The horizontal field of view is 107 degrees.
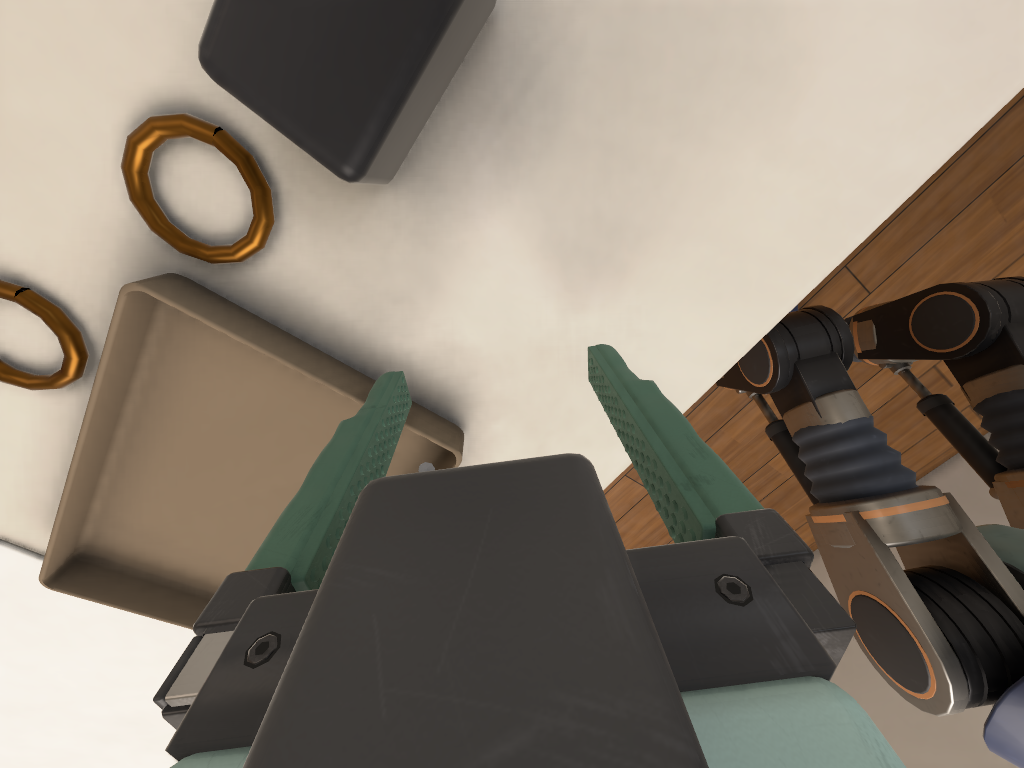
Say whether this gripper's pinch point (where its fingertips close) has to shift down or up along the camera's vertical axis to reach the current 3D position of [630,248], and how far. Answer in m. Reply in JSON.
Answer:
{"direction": "up", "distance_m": 0.060}

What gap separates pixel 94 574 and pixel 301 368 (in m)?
0.223

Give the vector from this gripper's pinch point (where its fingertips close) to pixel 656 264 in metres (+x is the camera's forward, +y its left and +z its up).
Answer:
(0.013, -0.076, 0.054)

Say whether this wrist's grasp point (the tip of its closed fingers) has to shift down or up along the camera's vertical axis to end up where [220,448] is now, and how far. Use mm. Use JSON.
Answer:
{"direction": "down", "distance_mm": 40}

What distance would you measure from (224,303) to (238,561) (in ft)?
0.602

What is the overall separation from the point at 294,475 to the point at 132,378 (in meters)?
0.090

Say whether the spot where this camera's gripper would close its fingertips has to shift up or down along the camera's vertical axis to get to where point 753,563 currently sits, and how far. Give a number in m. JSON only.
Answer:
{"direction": "down", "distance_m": 0.031}

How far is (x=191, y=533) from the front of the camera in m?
0.239

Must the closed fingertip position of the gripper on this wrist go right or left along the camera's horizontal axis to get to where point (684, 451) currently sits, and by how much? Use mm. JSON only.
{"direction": "right", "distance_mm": 50}

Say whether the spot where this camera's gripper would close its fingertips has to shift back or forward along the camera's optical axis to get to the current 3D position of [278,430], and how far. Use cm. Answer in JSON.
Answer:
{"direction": "forward", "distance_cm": 4.0}

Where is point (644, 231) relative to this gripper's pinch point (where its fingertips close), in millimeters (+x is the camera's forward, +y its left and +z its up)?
(6, -68, 67)

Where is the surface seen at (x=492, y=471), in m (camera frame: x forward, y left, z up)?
(0.049, 0.003, -0.011)

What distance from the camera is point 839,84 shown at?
0.502 feet

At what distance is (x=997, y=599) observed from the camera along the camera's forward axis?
0.388m

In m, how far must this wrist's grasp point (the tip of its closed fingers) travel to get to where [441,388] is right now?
0.050

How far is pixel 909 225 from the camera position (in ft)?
2.970

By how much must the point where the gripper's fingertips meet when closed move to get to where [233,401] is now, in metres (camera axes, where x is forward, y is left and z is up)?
(0.030, 0.141, -0.013)

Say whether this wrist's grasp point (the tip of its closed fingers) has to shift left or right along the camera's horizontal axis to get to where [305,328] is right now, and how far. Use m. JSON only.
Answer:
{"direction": "left", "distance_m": 0.096}

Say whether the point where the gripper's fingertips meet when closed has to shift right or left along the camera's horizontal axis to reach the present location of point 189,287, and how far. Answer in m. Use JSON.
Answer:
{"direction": "left", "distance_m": 0.135}

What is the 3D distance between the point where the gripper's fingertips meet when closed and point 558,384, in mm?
52
